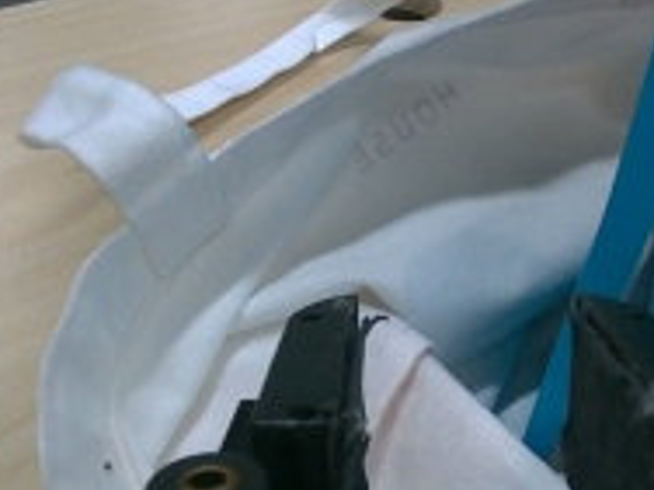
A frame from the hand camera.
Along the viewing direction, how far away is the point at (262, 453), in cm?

approximately 7.3 cm

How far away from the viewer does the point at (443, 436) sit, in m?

approximately 0.179 m

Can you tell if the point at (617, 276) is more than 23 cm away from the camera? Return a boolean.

false

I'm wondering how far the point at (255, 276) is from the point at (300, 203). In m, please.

approximately 0.028 m

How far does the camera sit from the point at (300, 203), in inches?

approximately 9.9 in

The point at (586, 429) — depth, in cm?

approximately 9.1 cm

